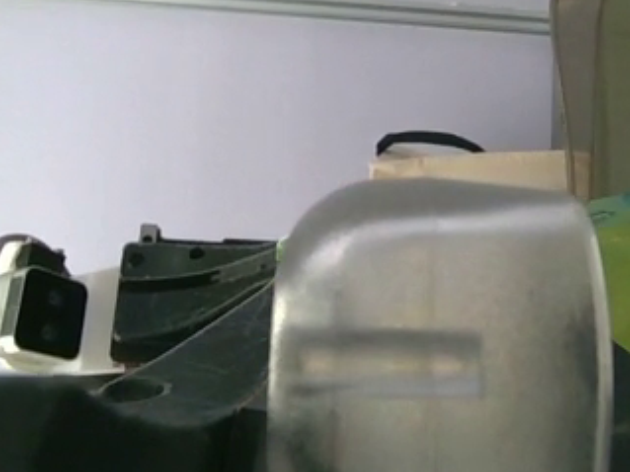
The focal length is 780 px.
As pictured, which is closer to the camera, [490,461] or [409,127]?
[490,461]

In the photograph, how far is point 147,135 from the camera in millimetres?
1156

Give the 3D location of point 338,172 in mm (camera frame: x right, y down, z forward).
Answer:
(36, -93, 1135)

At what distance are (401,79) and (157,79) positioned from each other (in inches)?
14.14

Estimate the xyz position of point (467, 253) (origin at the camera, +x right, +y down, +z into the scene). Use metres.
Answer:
(0.014, 0.002, 0.068)

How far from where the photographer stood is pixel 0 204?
1.17 m

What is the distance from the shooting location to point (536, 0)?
1.07 m

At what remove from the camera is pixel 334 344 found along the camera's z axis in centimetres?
6.7

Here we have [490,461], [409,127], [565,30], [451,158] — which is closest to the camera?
[490,461]

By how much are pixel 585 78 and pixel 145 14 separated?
2.406ft

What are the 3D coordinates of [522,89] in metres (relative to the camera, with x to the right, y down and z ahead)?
(0.312, -0.219, 1.125)

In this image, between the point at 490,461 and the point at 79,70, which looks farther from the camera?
the point at 79,70

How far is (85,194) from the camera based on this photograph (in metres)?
1.16

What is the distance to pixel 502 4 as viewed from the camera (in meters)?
1.09

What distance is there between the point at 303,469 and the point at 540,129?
112.1 centimetres

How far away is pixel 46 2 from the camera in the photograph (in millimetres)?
1176

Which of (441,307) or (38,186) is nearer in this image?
(441,307)

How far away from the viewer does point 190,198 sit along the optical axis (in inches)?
45.17

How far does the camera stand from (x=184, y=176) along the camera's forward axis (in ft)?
3.77

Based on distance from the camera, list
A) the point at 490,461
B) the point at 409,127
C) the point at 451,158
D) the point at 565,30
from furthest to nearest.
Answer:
the point at 409,127 → the point at 451,158 → the point at 565,30 → the point at 490,461

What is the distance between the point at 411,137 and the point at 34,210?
1.897ft

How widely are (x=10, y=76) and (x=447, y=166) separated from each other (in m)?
0.71

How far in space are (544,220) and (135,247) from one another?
37.3cm
